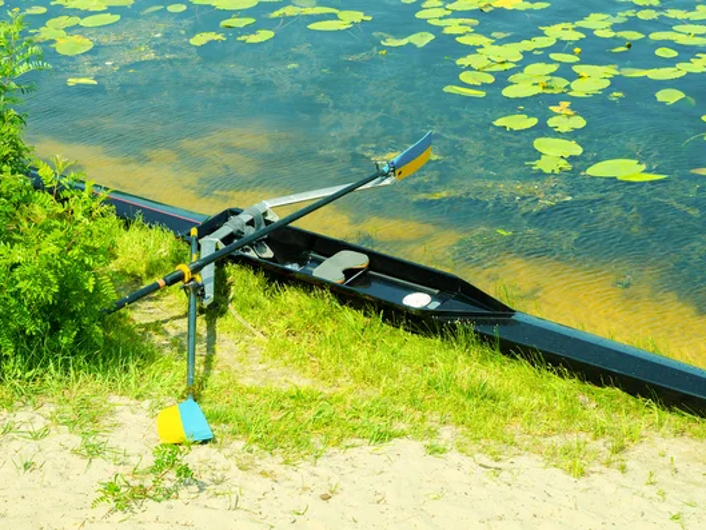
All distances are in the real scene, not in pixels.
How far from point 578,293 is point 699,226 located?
1.24m

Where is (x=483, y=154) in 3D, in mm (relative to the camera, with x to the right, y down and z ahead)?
(1097, -929, 7795)

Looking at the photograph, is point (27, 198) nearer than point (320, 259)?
Yes

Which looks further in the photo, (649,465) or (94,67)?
(94,67)

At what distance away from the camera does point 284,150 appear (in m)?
8.19

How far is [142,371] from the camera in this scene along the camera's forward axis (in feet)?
15.6

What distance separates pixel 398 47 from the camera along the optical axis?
381 inches

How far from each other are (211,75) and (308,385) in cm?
550

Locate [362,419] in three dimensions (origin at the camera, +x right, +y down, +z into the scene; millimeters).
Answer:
(44, 738, 4430)

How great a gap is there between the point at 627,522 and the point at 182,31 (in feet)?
27.4

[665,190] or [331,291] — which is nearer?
[331,291]

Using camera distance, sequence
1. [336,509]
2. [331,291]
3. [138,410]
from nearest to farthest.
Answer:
[336,509], [138,410], [331,291]

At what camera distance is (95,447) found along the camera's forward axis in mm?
3944

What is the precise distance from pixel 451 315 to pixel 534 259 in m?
1.65

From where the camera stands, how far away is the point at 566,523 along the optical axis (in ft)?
12.0

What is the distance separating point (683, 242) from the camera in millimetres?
6657

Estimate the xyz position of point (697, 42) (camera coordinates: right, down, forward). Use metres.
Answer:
(3.43, -2.22, 9.28)

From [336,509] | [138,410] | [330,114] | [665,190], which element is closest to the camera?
[336,509]

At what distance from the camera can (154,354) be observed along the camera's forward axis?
497 centimetres

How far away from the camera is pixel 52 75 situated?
9820 millimetres

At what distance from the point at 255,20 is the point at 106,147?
116 inches

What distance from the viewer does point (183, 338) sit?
5.30 m

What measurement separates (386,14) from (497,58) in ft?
6.23
